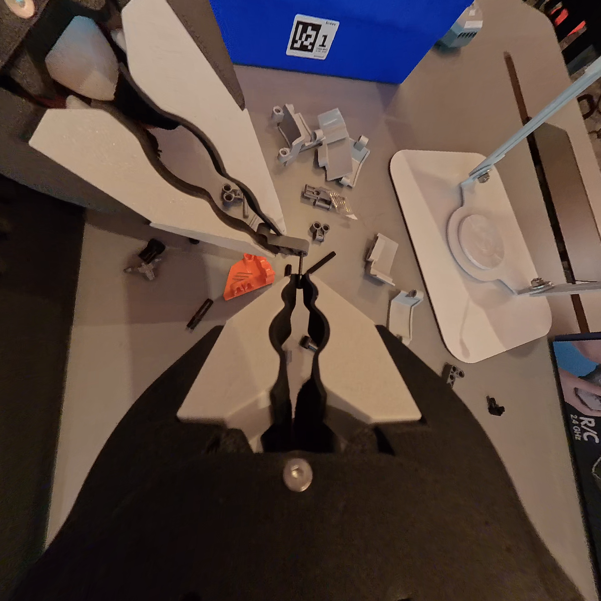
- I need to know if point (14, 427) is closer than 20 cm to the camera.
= Yes
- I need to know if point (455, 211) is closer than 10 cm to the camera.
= No
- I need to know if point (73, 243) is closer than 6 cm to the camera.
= No
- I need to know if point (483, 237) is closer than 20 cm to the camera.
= No
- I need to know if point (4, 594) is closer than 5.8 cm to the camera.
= No
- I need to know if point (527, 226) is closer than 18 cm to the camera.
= No
